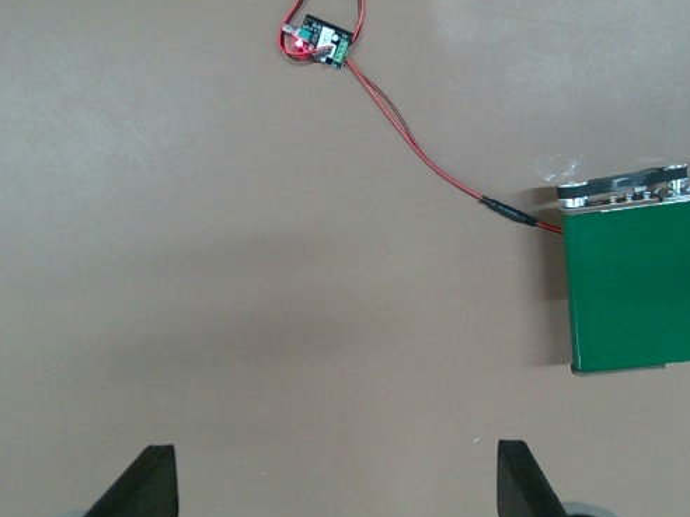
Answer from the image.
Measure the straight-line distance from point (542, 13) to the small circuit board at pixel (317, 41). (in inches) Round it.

8 inches

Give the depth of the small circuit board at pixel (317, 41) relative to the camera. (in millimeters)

516 millimeters

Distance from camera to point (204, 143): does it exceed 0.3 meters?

yes

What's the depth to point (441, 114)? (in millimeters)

523 millimeters

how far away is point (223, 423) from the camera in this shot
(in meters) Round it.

0.63 meters

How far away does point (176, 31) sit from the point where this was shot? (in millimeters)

538 millimeters

